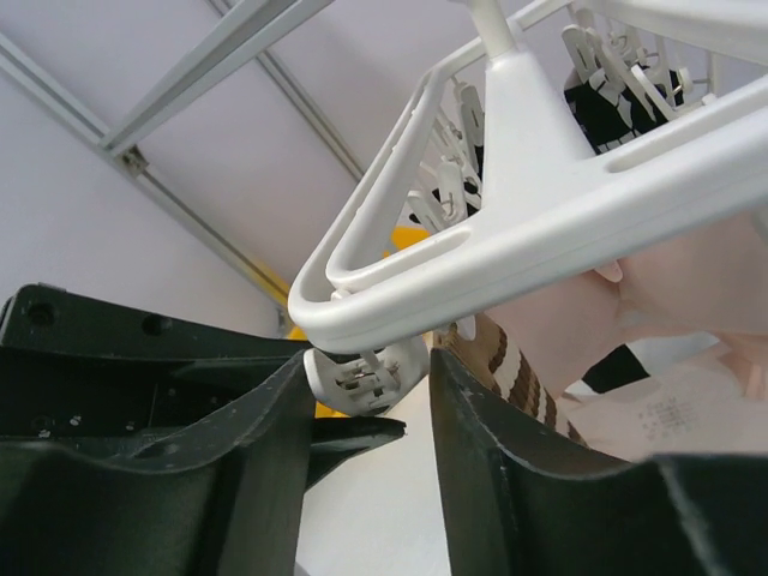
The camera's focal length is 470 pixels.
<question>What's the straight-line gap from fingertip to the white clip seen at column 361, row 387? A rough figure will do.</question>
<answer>1cm</answer>
